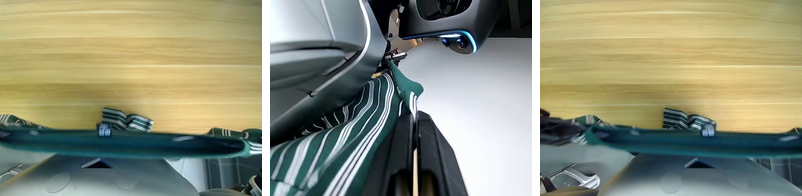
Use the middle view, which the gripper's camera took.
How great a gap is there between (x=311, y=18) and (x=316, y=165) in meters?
0.098

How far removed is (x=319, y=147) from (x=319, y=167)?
0.016 meters

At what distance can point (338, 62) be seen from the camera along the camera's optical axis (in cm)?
9.5

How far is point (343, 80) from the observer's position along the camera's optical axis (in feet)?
0.369

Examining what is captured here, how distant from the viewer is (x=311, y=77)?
8.7 centimetres

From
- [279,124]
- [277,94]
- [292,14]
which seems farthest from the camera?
[279,124]

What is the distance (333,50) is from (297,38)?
0.081 feet

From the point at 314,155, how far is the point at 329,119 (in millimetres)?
48

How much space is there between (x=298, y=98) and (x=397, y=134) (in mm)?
90

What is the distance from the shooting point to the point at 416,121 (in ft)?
0.254

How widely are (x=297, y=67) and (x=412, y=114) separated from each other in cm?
7.2

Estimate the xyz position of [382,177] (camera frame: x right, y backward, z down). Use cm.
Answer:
(-0.9, -5.5, 3.2)

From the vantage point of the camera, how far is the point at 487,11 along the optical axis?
12.7cm

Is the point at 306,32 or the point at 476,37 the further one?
the point at 476,37

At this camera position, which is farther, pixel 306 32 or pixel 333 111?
pixel 333 111

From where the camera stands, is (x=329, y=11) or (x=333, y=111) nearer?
(x=329, y=11)

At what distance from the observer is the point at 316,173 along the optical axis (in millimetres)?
89

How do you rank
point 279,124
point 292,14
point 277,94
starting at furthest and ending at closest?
point 279,124 → point 277,94 → point 292,14

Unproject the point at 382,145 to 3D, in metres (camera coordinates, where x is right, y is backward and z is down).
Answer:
(-0.011, -0.065, 0.021)

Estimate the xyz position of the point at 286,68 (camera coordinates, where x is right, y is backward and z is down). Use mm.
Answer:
(-58, -61, -18)

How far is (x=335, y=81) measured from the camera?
10.8 centimetres

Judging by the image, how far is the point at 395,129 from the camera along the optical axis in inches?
2.77

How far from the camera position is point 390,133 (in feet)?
0.227
